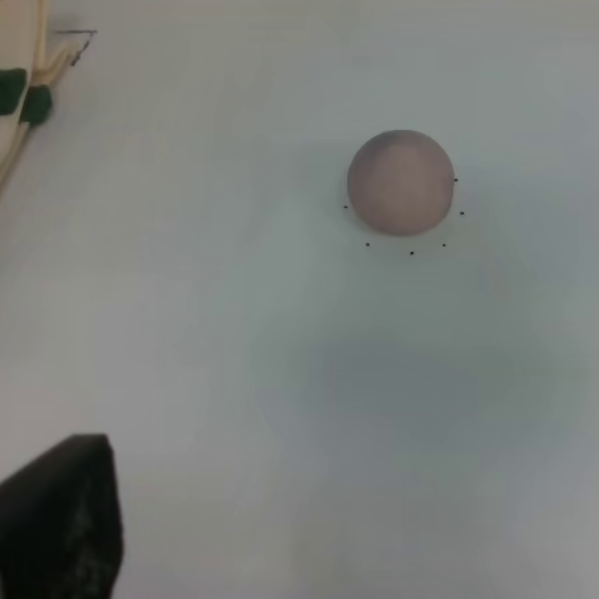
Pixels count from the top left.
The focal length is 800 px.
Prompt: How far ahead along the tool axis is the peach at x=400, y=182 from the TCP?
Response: Looks like 33.5 cm.

